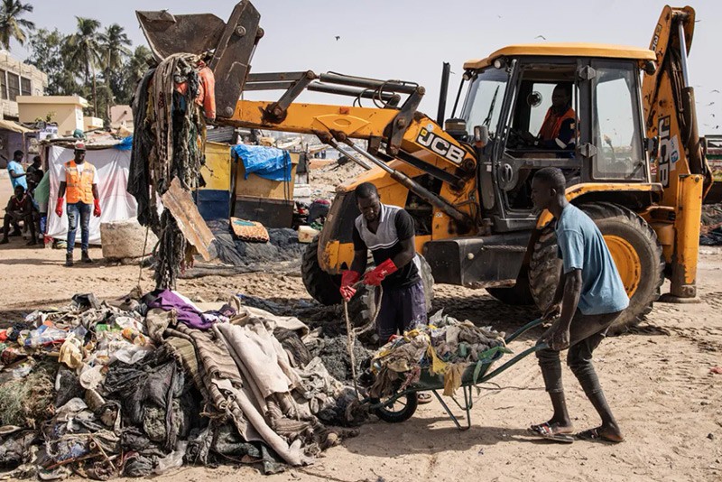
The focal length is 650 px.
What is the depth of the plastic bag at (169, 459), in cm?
422.7
